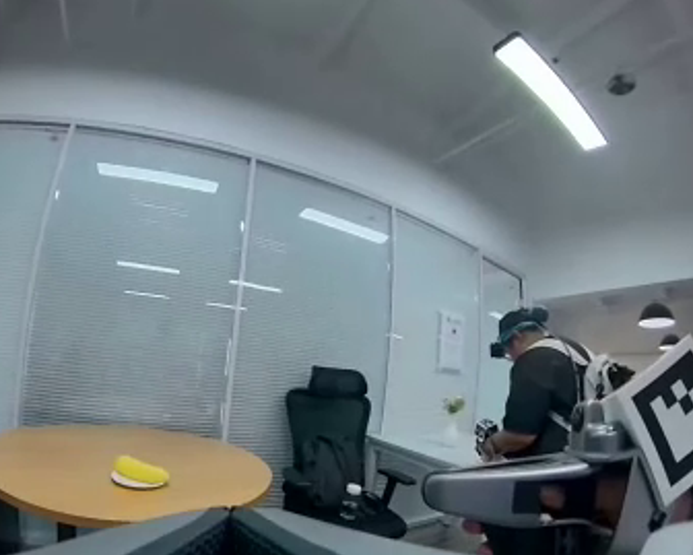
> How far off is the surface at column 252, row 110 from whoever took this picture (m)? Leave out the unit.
2.060
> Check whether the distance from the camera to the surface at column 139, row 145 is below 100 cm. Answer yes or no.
no
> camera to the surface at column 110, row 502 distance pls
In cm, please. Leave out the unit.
40.0
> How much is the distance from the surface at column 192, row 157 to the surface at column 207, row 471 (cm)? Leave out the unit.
169.4
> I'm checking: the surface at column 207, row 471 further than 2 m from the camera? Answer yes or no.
no
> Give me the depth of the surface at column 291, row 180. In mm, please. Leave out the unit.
2048
